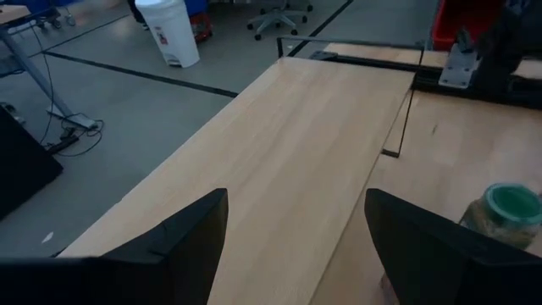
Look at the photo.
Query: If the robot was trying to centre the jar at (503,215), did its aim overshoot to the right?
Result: No
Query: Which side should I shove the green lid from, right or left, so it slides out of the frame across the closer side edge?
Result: Left
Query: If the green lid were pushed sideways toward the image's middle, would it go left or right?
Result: Left
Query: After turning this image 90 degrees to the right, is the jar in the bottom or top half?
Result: Bottom
